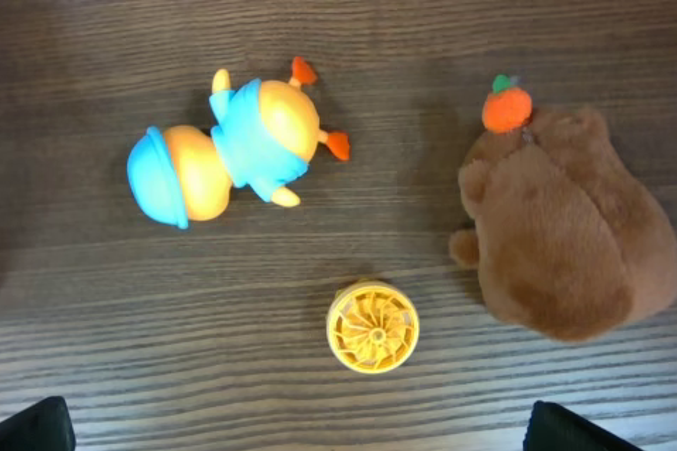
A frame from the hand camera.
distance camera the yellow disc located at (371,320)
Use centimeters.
Roughly 25.1 centimeters from the viewpoint.

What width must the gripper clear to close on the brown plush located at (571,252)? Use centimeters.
8.2 centimeters or so.

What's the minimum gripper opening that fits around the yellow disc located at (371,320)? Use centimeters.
I'd put it at 5.1 centimeters.

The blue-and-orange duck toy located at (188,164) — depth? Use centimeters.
About 22.6 centimeters from the camera.

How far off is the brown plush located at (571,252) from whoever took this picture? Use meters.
It's about 0.189 meters away.

